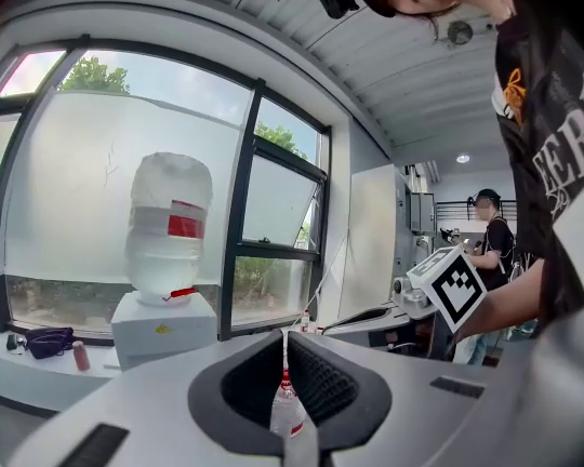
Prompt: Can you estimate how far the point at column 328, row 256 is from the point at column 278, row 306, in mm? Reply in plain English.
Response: The real-world distance between the point at column 278, row 306 and the point at column 328, row 256 is approximately 678mm.

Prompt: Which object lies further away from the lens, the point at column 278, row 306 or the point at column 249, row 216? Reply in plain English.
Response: From the camera's viewpoint, the farther of the point at column 278, row 306 and the point at column 249, row 216 is the point at column 278, row 306.

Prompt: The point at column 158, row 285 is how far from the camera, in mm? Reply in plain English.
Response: The camera is separated from the point at column 158, row 285 by 370mm.

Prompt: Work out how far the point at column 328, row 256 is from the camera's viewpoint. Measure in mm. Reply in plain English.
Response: The point at column 328, row 256 sits 1583mm from the camera.

